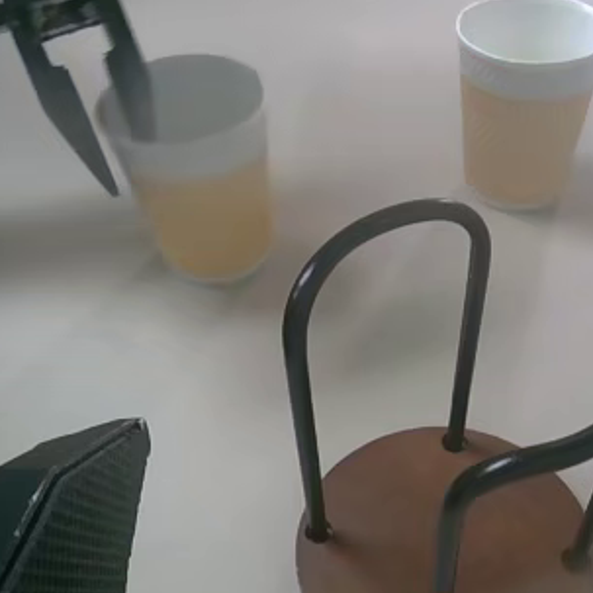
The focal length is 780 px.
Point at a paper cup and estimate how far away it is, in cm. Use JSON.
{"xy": [531, 47], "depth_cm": 38.0}
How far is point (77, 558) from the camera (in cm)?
7.6
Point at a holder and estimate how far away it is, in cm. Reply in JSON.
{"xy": [378, 572], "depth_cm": 26.5}
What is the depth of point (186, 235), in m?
0.358
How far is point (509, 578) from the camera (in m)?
0.258
